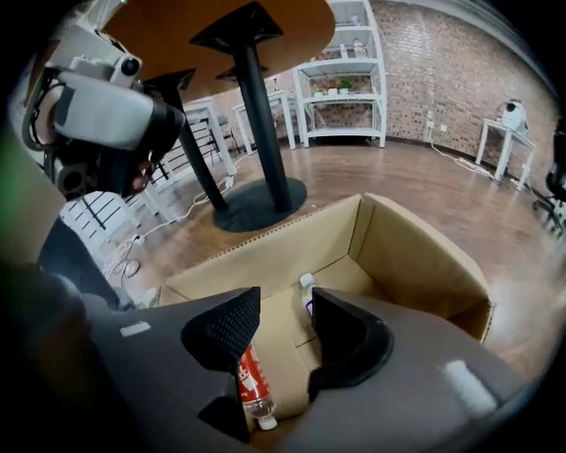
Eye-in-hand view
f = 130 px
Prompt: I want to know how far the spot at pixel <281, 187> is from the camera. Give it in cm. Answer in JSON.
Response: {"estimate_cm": 54}

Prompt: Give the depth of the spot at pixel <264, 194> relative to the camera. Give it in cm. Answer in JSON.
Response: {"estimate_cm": 78}

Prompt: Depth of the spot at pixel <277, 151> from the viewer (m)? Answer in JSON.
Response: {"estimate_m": 0.46}

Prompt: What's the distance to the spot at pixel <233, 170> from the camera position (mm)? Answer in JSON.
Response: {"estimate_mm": 1253}

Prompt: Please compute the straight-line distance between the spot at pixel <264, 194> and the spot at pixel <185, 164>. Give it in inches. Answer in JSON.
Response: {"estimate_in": 98}

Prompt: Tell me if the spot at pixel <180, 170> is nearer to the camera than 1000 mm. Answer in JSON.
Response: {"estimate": false}

